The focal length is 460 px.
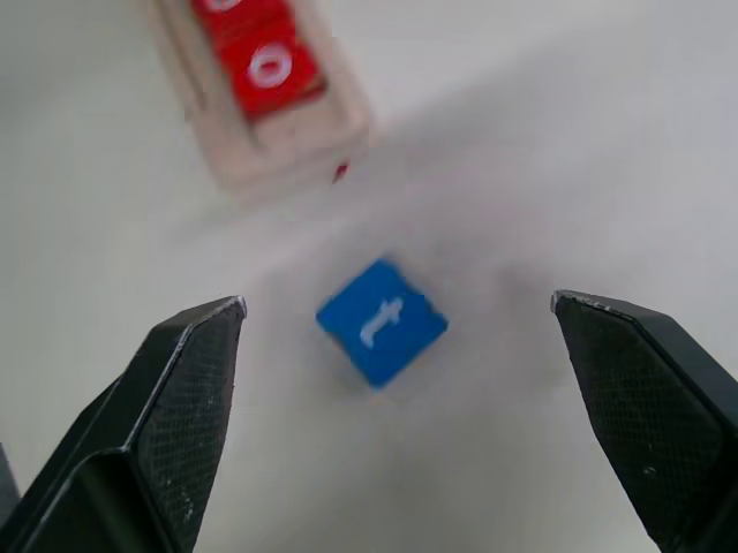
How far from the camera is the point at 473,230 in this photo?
5.99 inches

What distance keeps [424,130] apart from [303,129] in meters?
0.042

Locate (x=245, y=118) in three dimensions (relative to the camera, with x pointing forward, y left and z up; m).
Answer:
(0.157, 0.041, 0.054)

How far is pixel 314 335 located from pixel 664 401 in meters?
0.097

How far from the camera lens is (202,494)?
7.3 cm

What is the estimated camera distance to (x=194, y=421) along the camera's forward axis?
0.073 meters

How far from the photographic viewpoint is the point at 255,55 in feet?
0.513

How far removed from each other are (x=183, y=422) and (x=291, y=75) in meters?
0.126

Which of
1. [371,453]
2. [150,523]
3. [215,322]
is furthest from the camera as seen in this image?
[371,453]

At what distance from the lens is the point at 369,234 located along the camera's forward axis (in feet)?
0.501

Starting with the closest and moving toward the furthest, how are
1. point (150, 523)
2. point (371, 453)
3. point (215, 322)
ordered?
1. point (150, 523)
2. point (215, 322)
3. point (371, 453)

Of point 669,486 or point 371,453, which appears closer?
point 669,486

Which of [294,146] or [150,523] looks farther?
[294,146]

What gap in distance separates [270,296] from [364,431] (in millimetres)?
51

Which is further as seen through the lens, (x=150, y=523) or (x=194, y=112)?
(x=194, y=112)

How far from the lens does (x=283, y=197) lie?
6.12 inches

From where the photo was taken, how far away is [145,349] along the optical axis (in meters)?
0.069

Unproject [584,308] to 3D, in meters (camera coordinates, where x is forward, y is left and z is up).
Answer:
(0.090, -0.043, -0.006)

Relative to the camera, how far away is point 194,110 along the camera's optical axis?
15.8 centimetres

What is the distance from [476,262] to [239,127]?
0.303ft

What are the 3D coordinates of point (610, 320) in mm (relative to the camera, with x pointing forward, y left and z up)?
(80, -44, -8)

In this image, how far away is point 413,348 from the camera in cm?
13.1

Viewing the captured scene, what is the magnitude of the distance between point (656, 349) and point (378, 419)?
0.082 m
